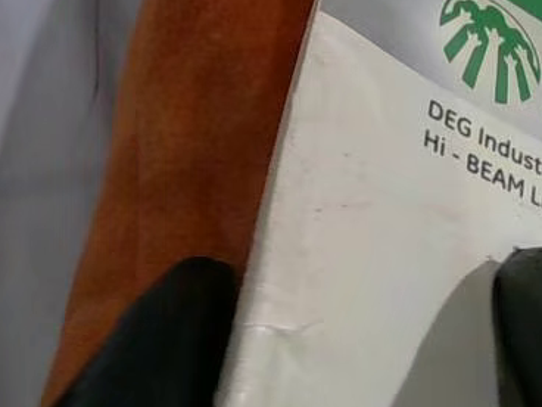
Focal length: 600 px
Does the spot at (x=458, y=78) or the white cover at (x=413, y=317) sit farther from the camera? Farther: the spot at (x=458, y=78)
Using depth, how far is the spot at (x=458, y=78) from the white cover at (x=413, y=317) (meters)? 0.049 meters or so.
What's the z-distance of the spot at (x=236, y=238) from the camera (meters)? Somewhere near 0.106 meters.
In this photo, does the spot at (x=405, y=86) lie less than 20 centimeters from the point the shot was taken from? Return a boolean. True
